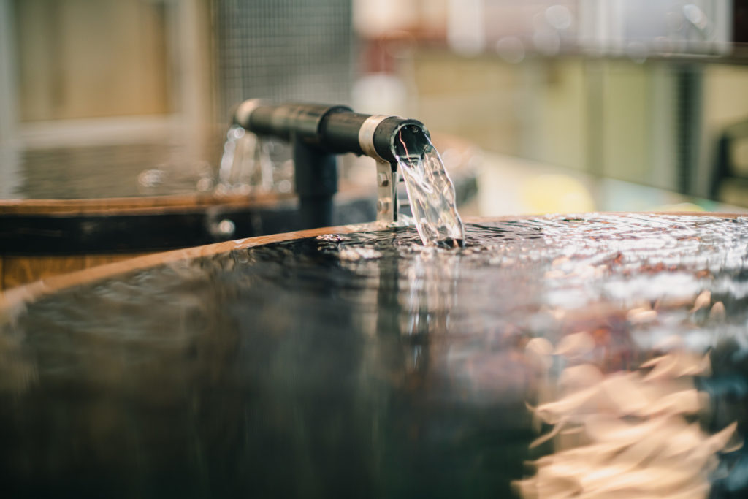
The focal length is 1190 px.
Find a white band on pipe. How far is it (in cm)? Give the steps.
Pixel: (369, 134)
Opposite edges: (367, 155), (374, 115)
Span in the image = √((374 − 367)² + (155 − 115)²) = 41 px
Actual span ≈ 5.8 cm
Depth = focal length × actual span / span in the image = 1190 × 5.8 / 41 = 168.3 cm
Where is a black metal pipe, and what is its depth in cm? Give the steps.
Pixel: (325, 127)
Opposite edges: (234, 114), (427, 136)
Span in the image = √((427 − 234)² + (136 − 114)²) = 194 px
Actual span ≈ 30.2 cm
Depth = focal length × actual span / span in the image = 1190 × 30.2 / 194 = 185.2 cm
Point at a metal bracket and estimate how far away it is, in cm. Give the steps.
Pixel: (386, 192)
Opposite edges: (385, 161), (387, 223)
Span in the image = √((387 − 385)² + (223 − 161)²) = 62 px
Actual span ≈ 9.0 cm
Depth = focal length × actual span / span in the image = 1190 × 9.0 / 62 = 172.7 cm
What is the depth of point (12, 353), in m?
1.284
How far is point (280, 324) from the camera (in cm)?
136.6
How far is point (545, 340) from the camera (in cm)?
132.3
